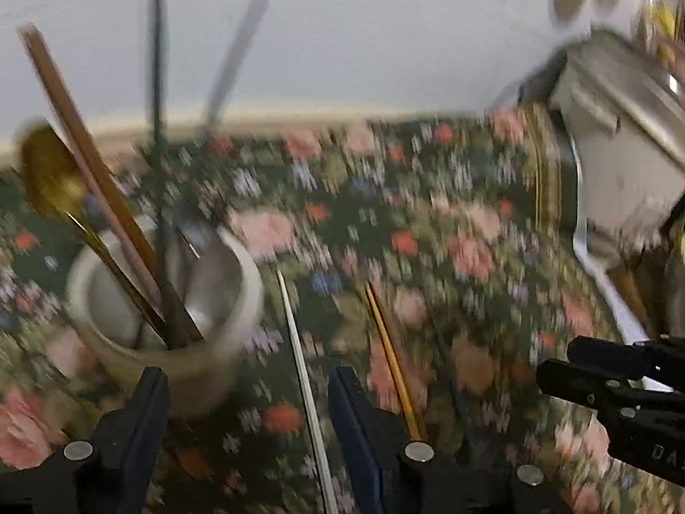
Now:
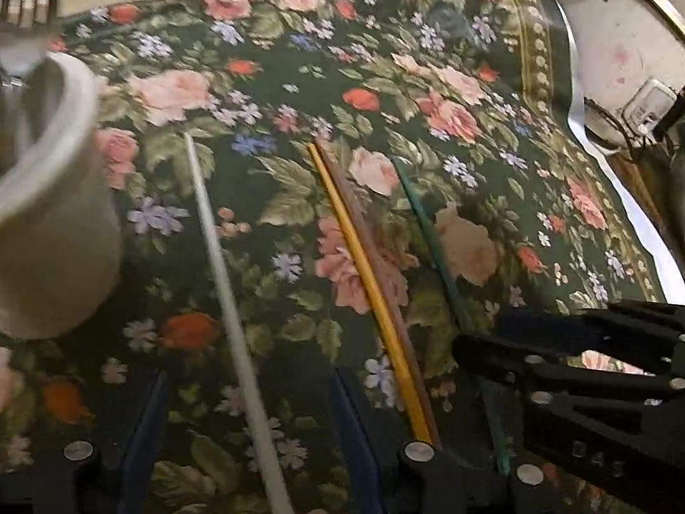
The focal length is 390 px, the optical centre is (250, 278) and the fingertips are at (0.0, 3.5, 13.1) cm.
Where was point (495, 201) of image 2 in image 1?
[497, 328]
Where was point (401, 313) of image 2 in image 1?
[421, 412]
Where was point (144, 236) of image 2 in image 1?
[252, 352]
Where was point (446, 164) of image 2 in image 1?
[464, 301]
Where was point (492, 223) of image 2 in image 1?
[493, 346]
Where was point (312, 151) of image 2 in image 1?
[367, 290]
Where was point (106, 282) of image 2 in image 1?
[229, 384]
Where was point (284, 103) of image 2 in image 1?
[348, 247]
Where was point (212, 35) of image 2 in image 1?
[292, 178]
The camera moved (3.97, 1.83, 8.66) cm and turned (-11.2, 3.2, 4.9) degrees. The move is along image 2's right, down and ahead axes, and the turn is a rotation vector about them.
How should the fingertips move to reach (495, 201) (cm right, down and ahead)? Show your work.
Match in image 1: (497, 328)
Lens distortion: too large to triangulate
Depth ≈ 21.5 cm
Right of the camera ≈ 16.0 cm
Down from the camera ≈ -5.0 cm
From the fingertips = (right, down, depth) - fingertips = (16.0, -5.0, 21.5) - (0.0, 3.5, 13.1) = (16.0, -8.5, 8.4) cm
Between the fingers? no
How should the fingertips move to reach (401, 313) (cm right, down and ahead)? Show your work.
Match in image 1: (421, 412)
Lens distortion: too large to triangulate
Depth ≈ 18.3 cm
Right of the camera ≈ 7.5 cm
Down from the camera ≈ 1.7 cm
From the fingertips = (right, down, depth) - fingertips = (7.5, 1.7, 18.3) - (0.0, 3.5, 13.1) = (7.5, -1.8, 5.2) cm
Between the fingers? no
